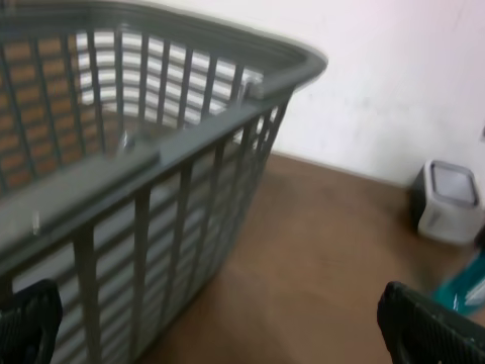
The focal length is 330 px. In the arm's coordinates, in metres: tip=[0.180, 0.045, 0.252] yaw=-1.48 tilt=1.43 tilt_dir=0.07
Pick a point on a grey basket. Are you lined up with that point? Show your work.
Grey basket: at (36, 86)
Going straight down, the gripper lands: below the picture
Gap right in the picture ≈ -0.197 m
Gap up in the picture ≈ 0.302 m
Picture right, in the arm's axes = (cos(yaw), sin(yaw)) = (cos(-1.48), sin(-1.48)) = (0.091, -0.996)
Picture up, in the arm's axes = (-sin(yaw), cos(yaw)) = (0.996, 0.091)
Move = gap right × picture right + gap up × picture up = -0.197 × (0.091, -0.996) + 0.302 × (0.996, 0.091) = (0.283, 0.224) m
Goal = tip + move = (0.180, 0.045) + (0.283, 0.224) = (0.463, 0.269) m
Length of the move = √(0.283² + 0.224²) = 0.361 m
Lined up (within 0.02 m)? 0.361 ≥ 0.02, so no
